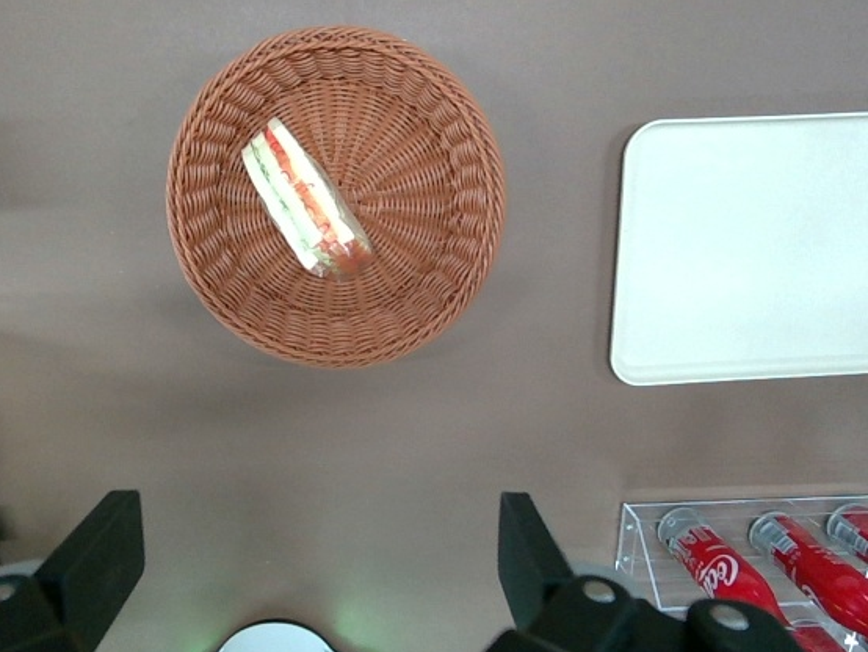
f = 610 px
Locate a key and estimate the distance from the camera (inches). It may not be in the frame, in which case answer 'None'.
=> None
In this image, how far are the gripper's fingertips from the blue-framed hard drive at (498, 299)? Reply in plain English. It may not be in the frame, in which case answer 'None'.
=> None
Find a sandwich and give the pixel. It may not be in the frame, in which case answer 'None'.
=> (306, 199)
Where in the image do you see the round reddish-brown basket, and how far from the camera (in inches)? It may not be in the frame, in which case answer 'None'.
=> (414, 300), 22.8 in
